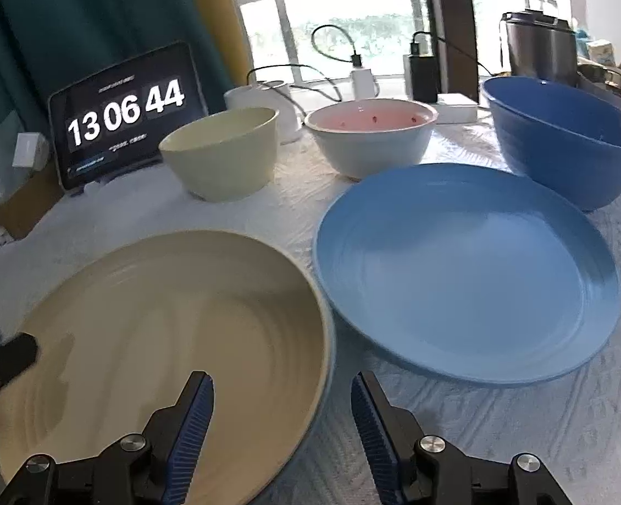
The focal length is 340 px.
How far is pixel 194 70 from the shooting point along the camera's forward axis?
0.42 metres

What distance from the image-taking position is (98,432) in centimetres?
13.7

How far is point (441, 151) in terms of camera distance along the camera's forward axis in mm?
336

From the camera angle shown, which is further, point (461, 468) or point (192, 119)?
point (192, 119)

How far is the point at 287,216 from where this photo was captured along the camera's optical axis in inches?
10.74

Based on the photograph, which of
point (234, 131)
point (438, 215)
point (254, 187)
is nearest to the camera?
point (438, 215)

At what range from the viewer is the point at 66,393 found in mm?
151

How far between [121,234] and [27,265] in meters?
0.14

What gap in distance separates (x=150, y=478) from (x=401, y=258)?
184mm

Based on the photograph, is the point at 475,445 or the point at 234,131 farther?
the point at 234,131

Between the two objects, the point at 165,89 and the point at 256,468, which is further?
the point at 165,89

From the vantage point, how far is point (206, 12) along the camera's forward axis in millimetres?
381

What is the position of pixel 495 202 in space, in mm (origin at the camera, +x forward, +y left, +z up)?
(232, -143, 42)

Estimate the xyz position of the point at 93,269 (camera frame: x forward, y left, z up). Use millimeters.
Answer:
(200, 150, -9)

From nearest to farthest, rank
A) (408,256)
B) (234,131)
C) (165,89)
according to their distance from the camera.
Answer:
(408,256) → (234,131) → (165,89)

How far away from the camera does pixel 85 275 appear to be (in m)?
0.20

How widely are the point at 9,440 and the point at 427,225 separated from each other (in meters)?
0.31

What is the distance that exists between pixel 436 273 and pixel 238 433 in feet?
0.47

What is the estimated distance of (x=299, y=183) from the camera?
31.7 cm

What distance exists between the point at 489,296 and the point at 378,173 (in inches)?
4.83

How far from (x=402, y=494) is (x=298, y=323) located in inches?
4.16

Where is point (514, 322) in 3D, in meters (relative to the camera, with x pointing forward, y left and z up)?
(0.156, -0.111, -0.034)

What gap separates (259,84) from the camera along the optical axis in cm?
42.7
